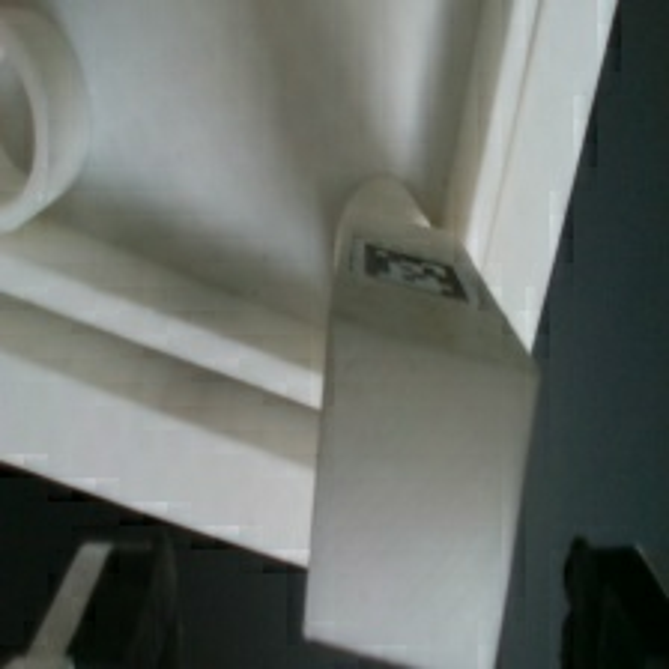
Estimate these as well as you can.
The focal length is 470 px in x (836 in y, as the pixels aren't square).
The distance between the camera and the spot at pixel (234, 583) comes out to 18.8 centimeters.
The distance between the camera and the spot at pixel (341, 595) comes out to 7.6 centimeters.
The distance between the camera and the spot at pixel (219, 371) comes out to 14.8 centimeters.
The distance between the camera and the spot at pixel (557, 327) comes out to 18.0 centimeters.
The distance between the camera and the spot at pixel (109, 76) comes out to 14.7 centimeters.
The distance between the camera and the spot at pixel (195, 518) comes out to 15.0 centimeters.
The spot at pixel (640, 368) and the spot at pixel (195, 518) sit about 17.0 centimeters from each other.
